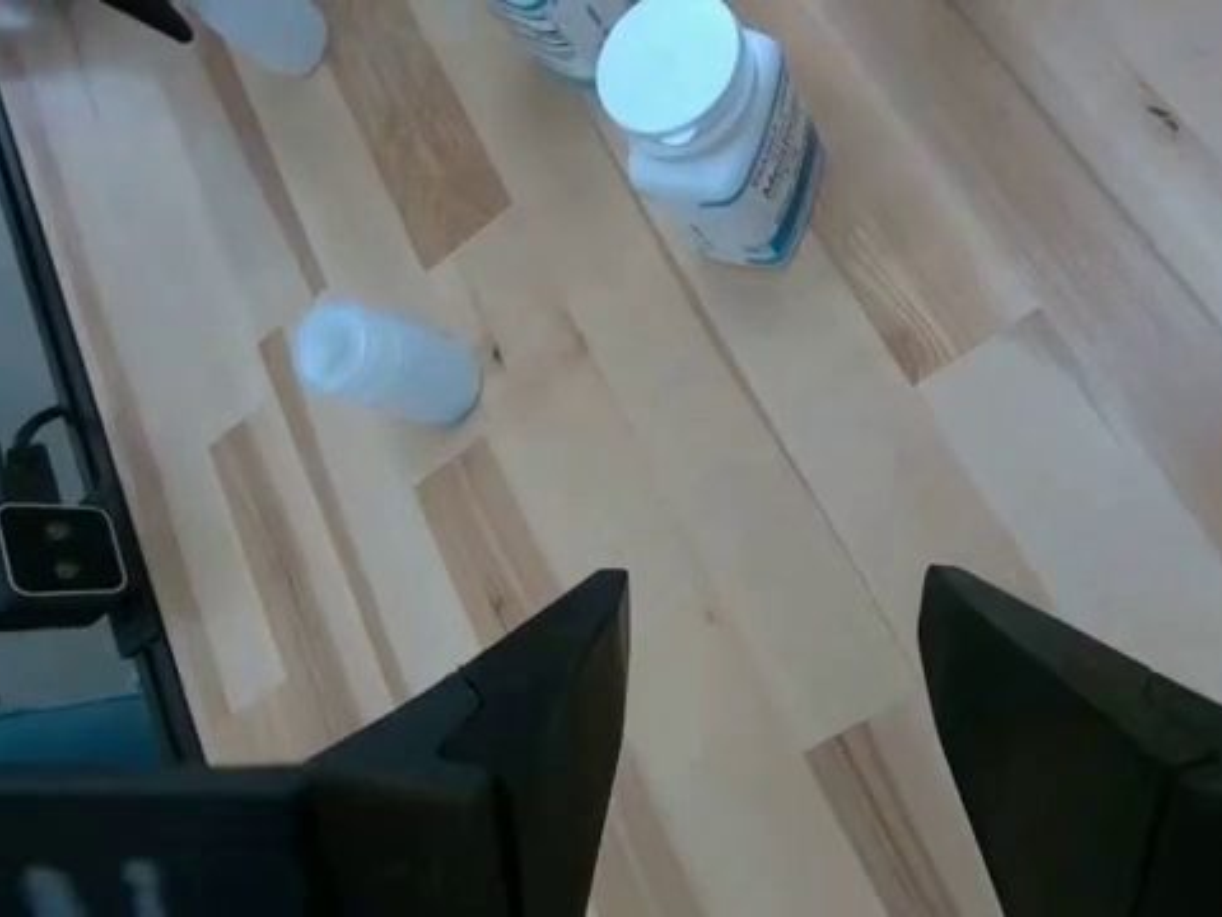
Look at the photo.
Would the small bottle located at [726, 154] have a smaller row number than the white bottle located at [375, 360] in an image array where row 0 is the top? yes
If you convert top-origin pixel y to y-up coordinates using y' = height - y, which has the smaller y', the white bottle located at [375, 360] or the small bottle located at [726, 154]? the white bottle
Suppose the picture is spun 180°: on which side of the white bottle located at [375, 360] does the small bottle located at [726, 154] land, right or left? left
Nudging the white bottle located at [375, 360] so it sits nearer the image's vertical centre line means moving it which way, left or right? right
